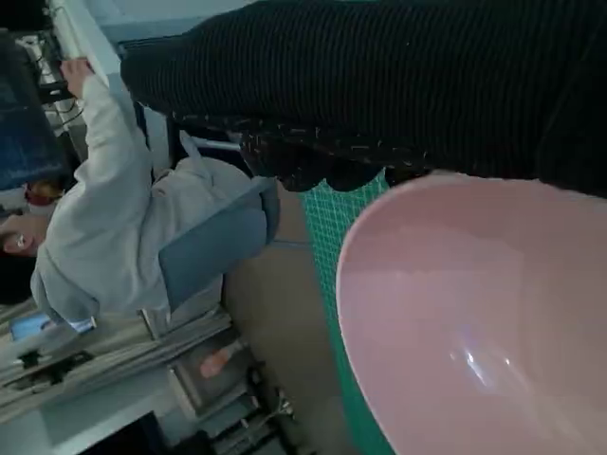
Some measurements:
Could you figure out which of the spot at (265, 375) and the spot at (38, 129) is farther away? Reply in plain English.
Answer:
Of the pair the spot at (265, 375) and the spot at (38, 129), the one farther out is the spot at (265, 375).
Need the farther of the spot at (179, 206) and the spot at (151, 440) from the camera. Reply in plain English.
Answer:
Between the spot at (151, 440) and the spot at (179, 206), the one that lies farther from the camera is the spot at (151, 440).
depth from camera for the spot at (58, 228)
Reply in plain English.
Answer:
The camera depth at the spot at (58, 228) is 0.88 meters.
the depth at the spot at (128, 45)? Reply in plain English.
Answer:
In this image, the depth of the spot at (128, 45) is roughly 1.16 meters.
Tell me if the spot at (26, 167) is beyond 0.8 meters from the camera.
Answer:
Yes.
